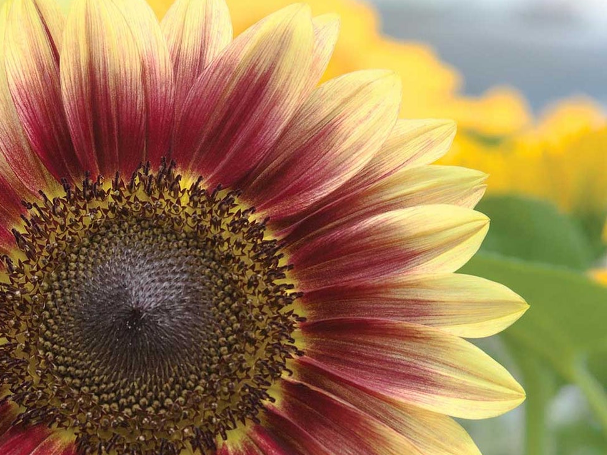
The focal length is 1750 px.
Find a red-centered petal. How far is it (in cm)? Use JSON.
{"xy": [411, 366], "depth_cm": 33.5}
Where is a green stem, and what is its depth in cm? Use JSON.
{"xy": [533, 439], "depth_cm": 48.8}
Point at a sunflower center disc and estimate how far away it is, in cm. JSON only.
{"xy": [141, 317], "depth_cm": 35.7}
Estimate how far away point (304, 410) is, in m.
0.352
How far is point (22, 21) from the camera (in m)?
0.334
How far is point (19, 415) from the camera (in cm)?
35.6
